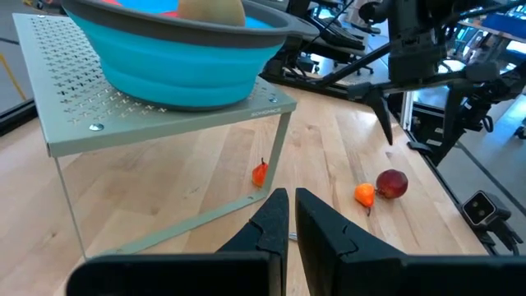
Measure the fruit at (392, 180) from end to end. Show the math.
Real size: about 4.6 cm
Opposite edges: (392, 169), (392, 198)
Size in the image = 198 - 169 = 29 px
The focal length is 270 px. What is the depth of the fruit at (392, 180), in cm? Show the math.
Depth = focal length * real size / size in the image = 270 * 4.6 / 29 = 42.8 cm
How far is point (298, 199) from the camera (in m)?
0.093
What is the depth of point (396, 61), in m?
0.352
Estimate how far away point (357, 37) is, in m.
1.167
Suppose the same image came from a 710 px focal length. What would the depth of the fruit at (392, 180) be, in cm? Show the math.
Depth = focal length * real size / size in the image = 710 * 4.6 / 29 = 112.6 cm
